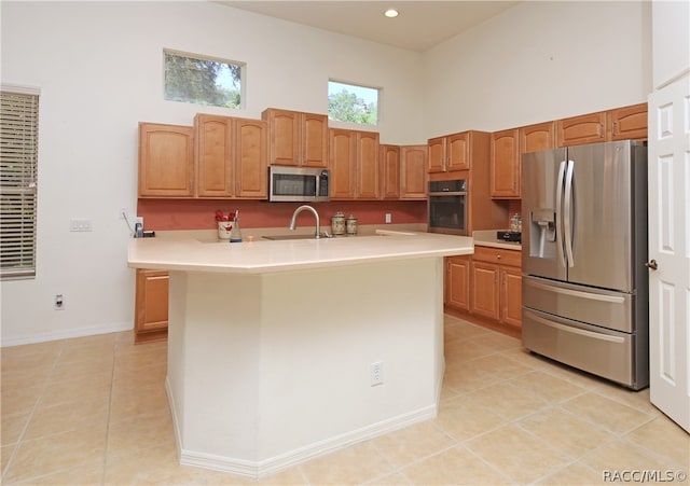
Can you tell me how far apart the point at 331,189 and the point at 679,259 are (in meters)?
3.29

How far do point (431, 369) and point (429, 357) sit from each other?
7cm

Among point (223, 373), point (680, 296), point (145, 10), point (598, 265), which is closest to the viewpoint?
point (223, 373)

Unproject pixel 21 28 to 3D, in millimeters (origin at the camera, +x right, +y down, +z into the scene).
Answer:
(-2840, -1881, 3586)

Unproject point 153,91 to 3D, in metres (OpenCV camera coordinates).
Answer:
(-1.94, -1.54, 4.14)

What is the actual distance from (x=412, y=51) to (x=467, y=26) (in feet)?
3.07

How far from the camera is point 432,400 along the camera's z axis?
241cm

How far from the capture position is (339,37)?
5.17 meters

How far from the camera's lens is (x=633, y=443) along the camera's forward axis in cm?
214

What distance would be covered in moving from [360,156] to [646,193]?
2.95m

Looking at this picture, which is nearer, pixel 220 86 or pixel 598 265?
pixel 598 265

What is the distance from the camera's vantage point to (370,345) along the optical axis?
218 centimetres

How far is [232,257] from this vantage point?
177 centimetres

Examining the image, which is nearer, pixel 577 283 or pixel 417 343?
pixel 417 343

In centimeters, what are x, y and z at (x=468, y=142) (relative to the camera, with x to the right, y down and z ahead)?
(134, -109, 446)

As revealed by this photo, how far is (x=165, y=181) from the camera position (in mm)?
3920

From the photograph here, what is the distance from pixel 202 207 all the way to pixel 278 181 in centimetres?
87

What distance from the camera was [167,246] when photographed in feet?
7.34

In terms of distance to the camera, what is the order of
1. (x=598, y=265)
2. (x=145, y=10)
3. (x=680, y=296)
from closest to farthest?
1. (x=680, y=296)
2. (x=598, y=265)
3. (x=145, y=10)

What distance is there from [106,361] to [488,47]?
5122 millimetres

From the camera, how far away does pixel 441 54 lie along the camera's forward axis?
5.55 metres

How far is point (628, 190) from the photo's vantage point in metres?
2.74

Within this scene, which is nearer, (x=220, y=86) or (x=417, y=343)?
(x=417, y=343)
